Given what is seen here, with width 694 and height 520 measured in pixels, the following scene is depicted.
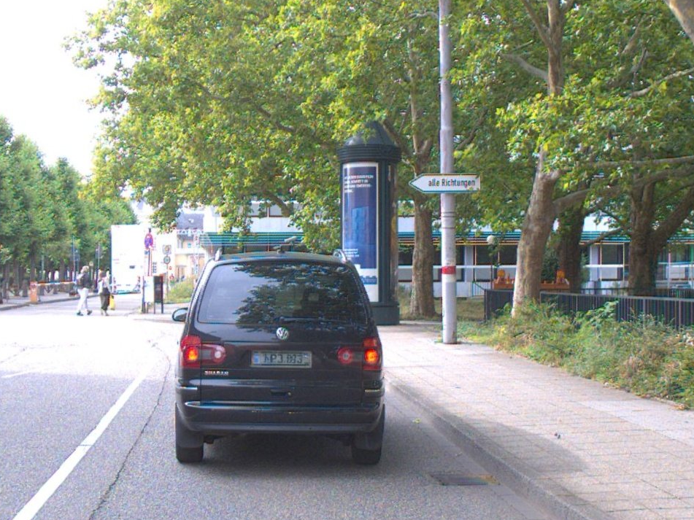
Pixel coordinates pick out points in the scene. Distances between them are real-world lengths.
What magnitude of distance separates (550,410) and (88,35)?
2251 centimetres

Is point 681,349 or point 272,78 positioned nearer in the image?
point 681,349

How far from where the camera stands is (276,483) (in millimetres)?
8953

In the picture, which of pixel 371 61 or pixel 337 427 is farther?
pixel 371 61

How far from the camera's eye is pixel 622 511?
7.36 m

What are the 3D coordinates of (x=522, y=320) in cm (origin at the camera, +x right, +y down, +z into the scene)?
(319, 106, 2166)

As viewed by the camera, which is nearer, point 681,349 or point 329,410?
point 329,410

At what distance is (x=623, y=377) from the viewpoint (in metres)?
14.6

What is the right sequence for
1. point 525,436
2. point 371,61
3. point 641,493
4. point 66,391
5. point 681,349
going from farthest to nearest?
point 371,61 > point 66,391 > point 681,349 > point 525,436 > point 641,493

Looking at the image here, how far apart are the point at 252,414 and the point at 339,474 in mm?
1005

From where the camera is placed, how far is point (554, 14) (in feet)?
71.1

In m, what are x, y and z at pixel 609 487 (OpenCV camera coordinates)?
(1.80, 1.49, 8.17)

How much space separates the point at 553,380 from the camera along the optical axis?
1551 cm

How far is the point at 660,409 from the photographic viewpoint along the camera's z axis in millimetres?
12275

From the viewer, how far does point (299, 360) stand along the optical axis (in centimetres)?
899

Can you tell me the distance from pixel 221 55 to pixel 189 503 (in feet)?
66.0

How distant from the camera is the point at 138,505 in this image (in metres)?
8.04

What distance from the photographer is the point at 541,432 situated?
1083 cm

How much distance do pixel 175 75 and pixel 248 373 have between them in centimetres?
2040

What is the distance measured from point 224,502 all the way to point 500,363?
10533mm

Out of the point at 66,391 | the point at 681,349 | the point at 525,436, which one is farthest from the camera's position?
the point at 66,391

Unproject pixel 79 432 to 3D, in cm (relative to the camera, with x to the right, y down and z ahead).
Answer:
(-263, 162, 1145)

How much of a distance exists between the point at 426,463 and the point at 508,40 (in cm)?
1654
